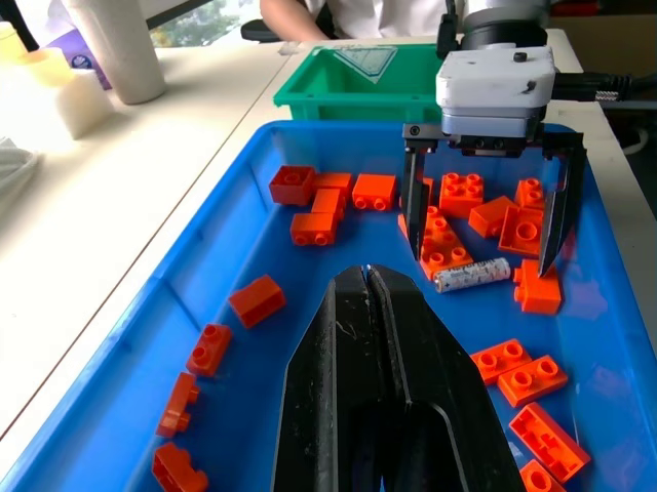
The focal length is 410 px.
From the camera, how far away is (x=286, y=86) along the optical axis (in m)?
0.341

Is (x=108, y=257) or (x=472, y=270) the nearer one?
(x=472, y=270)

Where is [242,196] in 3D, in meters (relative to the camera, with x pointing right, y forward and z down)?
(-0.057, 0.281, -0.038)

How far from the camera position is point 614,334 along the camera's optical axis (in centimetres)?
16.3

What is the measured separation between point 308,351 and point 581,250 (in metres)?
0.192

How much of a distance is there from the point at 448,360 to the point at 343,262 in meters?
0.211

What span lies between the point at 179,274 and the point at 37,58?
42.1 centimetres

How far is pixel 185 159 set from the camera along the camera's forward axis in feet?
1.373

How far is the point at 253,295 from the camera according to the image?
24.6 centimetres

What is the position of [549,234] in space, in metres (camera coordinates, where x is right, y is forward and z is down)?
(0.124, 0.223, -0.009)

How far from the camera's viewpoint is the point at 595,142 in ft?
1.171

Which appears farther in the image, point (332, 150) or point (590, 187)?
point (332, 150)

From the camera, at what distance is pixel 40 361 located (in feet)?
0.831

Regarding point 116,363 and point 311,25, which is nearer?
point 116,363

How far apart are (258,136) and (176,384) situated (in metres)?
0.184

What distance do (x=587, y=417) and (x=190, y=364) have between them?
19.5 centimetres

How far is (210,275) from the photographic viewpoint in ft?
0.812

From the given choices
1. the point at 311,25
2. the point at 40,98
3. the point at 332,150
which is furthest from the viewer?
the point at 311,25

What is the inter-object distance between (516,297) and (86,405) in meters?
0.220

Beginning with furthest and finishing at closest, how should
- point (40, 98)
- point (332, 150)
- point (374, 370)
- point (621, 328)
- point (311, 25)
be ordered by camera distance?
point (311, 25)
point (40, 98)
point (332, 150)
point (621, 328)
point (374, 370)

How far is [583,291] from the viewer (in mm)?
197

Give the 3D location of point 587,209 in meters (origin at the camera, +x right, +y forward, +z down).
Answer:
(0.137, 0.209, -0.022)

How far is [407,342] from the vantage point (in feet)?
0.212
